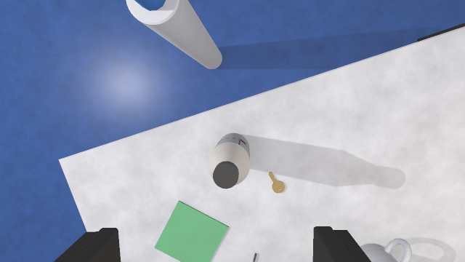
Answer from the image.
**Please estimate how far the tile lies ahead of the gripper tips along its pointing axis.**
Roughly 0.385 m

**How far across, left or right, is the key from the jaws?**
Right 0.075 m

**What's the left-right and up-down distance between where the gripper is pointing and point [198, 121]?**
Left 0.064 m, then up 0.004 m

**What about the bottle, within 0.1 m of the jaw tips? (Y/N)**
N

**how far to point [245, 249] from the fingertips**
Roughly 0.449 m

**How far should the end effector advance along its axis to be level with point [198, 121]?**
Roughly 0.392 m

